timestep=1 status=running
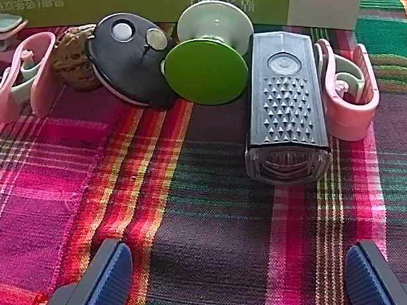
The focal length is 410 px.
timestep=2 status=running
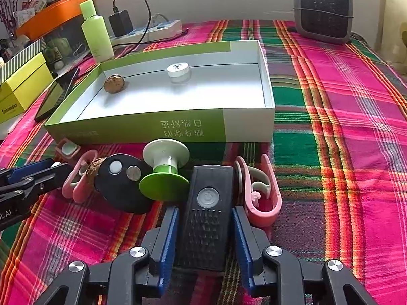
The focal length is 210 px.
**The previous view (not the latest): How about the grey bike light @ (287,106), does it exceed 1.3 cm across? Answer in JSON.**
{"result": true}

